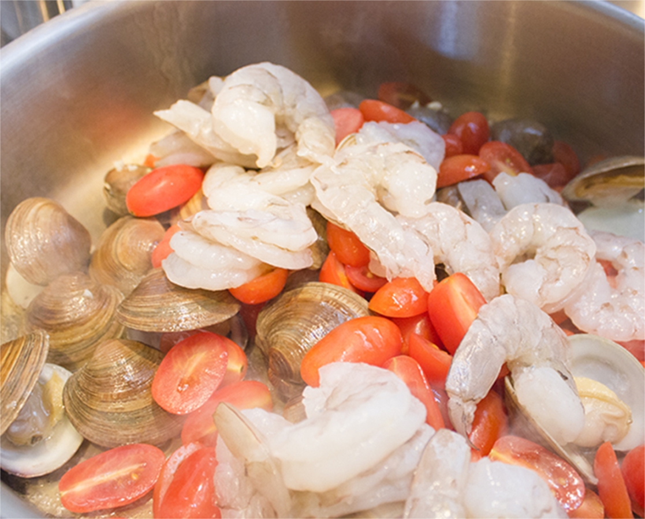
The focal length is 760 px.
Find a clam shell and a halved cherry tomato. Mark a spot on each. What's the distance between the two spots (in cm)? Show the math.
Clam shell: at (174, 305), depth ≈ 29.2 cm
Halved cherry tomato: at (111, 478), depth ≈ 27.9 cm
Offset in the image plane ≈ 6.6 cm
Depth offset = 29.2 - 27.9 = 1.3 cm
Straight-line distance = √(offset in the image plane² + depth offset²) = √(6.6² + 1.3²) = 6.7 cm
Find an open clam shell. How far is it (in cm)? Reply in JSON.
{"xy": [119, 397], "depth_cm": 29.2}
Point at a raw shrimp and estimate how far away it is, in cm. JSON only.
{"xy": [524, 363], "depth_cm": 27.2}
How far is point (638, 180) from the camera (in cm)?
34.1
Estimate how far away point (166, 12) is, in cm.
37.1
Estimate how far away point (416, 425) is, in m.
0.235
